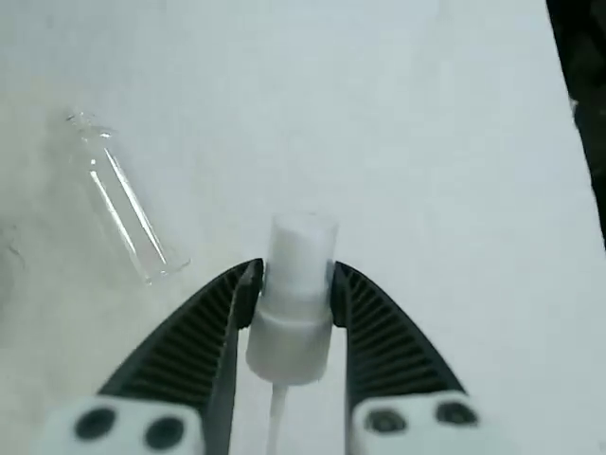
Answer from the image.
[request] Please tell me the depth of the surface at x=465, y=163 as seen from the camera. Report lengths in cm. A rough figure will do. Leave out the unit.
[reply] 37
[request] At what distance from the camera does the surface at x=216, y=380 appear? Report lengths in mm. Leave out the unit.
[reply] 88
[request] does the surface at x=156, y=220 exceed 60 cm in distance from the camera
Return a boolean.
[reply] False
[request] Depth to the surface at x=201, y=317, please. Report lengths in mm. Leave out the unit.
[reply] 108
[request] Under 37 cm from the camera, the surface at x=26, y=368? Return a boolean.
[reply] True
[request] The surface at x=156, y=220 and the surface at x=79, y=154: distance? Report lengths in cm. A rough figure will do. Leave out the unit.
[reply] 6
